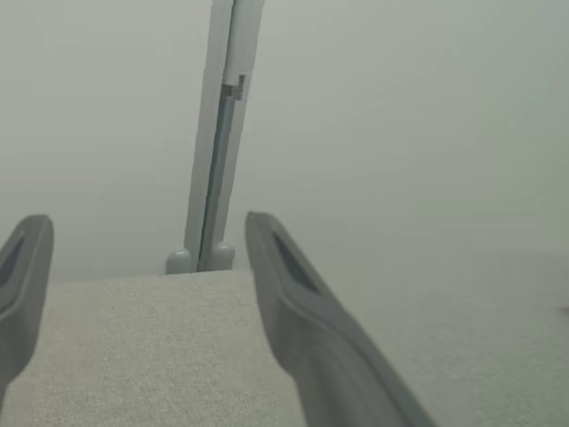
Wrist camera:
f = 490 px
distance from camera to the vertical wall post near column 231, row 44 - 0.63 metres
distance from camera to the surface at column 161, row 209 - 0.68 metres
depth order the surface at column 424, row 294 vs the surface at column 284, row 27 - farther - the surface at column 284, row 27
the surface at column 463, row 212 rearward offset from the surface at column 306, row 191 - 0.18 metres
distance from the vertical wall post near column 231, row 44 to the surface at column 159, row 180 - 0.21 metres
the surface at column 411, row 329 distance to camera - 0.41 metres
